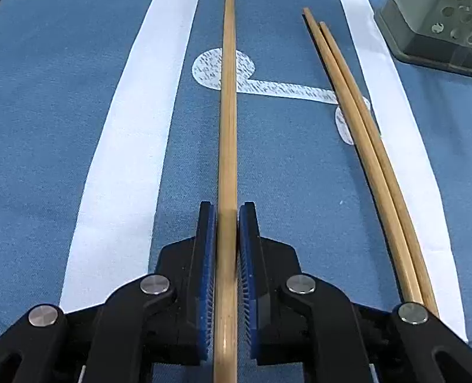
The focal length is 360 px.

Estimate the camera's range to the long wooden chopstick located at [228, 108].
15.3 cm.

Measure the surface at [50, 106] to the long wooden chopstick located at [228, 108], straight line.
8.2 cm.

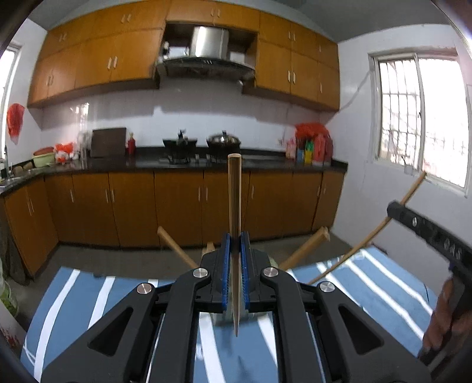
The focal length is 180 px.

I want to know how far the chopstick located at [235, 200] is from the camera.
10.2 cm.

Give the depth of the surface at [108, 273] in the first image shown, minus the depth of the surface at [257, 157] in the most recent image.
-191.5 cm.

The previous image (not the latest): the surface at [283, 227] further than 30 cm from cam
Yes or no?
No.

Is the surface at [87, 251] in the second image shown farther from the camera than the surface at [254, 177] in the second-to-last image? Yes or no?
Yes.

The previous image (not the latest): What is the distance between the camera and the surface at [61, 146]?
13.8 cm.

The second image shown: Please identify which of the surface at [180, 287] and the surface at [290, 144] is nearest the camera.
The surface at [180, 287].

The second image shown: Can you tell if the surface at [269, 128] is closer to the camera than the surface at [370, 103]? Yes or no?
No.

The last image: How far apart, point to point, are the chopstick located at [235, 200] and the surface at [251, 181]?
143.5 cm.

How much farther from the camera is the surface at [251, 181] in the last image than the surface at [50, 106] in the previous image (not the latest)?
138.1 cm.

